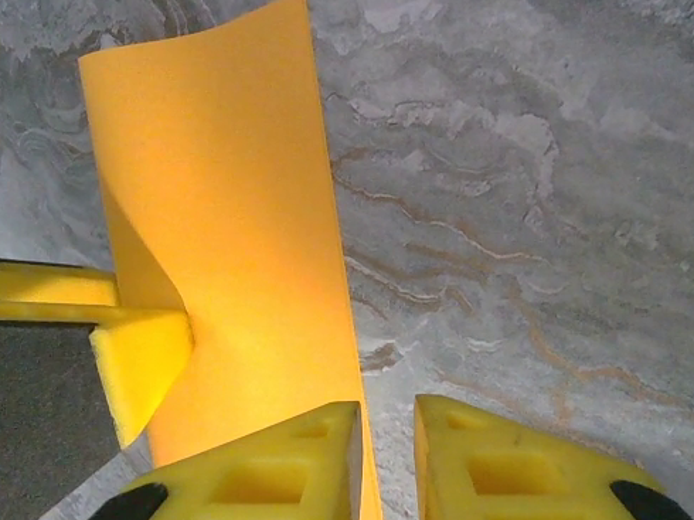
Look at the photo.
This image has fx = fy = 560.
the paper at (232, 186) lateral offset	left: 5 centimetres
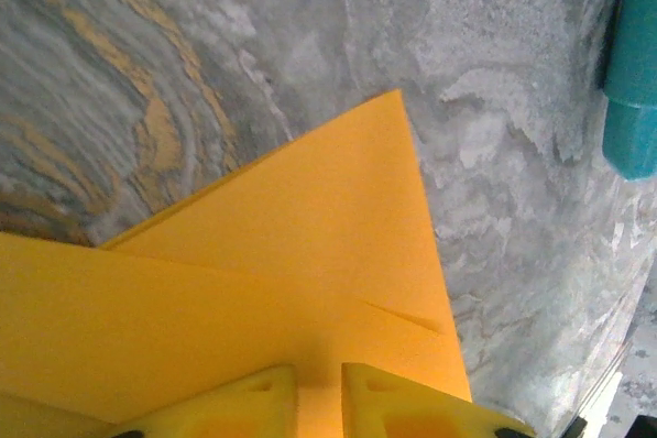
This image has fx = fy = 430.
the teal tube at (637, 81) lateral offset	right: 12 centimetres
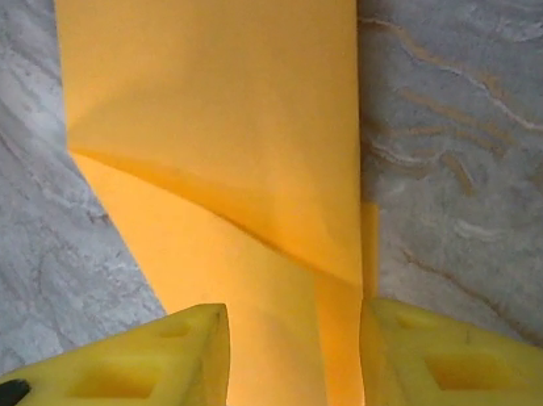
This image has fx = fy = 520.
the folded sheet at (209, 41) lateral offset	left: 2 centimetres
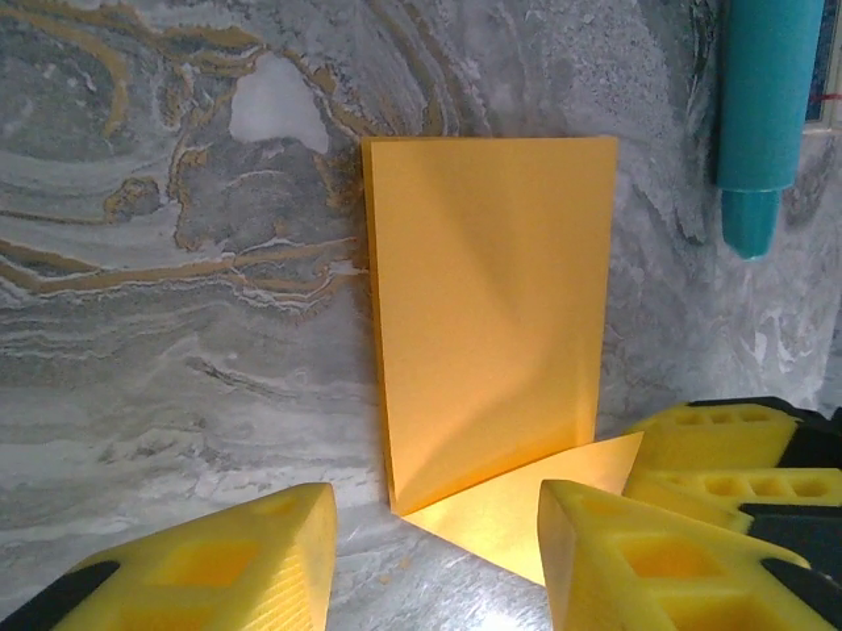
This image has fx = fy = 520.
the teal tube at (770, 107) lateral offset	right: 14 centimetres
